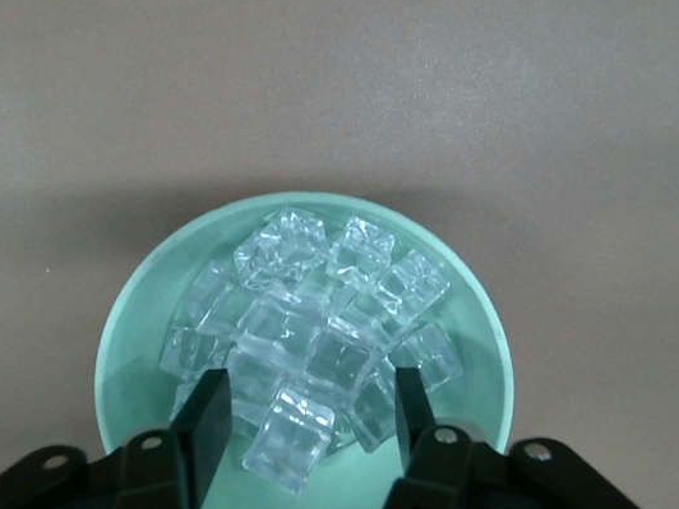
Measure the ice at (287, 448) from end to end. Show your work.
Real span ≈ 3.3 cm
Endpoints: (271, 481), (311, 402)
Apparent span = √((311 − 271)² + (481 − 402)²) = 89 px
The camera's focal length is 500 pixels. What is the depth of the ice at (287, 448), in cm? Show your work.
Distance from the camera = focal length × real span ÷ apparent span = 500 × 3.3 ÷ 89 = 18.5 cm
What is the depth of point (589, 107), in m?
0.20
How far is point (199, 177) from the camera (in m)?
0.20
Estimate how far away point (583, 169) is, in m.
0.20
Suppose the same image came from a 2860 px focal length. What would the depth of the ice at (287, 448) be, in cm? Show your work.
Distance from the camera = focal length × real span ÷ apparent span = 2860 × 3.3 ÷ 89 = 106.0 cm
